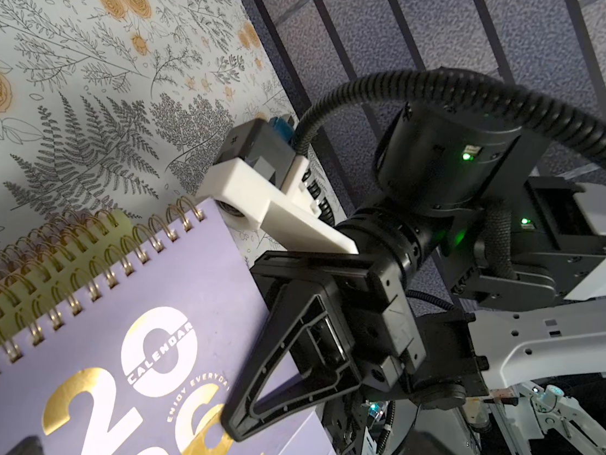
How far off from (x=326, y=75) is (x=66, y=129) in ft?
1.688

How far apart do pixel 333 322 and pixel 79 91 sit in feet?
0.796

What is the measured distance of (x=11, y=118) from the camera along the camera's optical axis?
7.97 inches

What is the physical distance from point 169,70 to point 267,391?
12.61 inches

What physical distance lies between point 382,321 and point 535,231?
0.127 meters

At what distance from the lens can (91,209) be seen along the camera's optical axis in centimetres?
23.5

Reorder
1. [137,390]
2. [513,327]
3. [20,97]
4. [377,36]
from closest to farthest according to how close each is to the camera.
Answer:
[137,390] → [20,97] → [513,327] → [377,36]

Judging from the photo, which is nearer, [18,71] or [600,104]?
[18,71]

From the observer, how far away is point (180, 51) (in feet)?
1.314

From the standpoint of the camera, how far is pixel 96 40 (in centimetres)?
29.0

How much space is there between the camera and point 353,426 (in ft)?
1.380

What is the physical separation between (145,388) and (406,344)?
134 mm

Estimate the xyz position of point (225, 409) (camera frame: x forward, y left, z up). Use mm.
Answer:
(178, 39, -86)

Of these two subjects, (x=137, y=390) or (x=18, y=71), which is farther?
(x=18, y=71)

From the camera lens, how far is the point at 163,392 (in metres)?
0.155

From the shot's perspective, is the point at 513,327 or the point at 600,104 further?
the point at 600,104

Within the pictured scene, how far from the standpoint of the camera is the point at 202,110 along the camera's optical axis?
1.318ft

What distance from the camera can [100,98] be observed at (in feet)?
0.900

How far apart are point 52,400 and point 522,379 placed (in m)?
0.426

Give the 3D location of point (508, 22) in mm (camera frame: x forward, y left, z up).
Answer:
(595, -272, 264)

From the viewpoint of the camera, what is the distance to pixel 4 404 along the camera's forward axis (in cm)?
10.9

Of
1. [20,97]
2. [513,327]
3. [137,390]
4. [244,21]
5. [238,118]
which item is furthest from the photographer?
[244,21]

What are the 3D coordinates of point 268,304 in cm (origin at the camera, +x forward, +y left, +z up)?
(20.7, 2.1, -4.1)
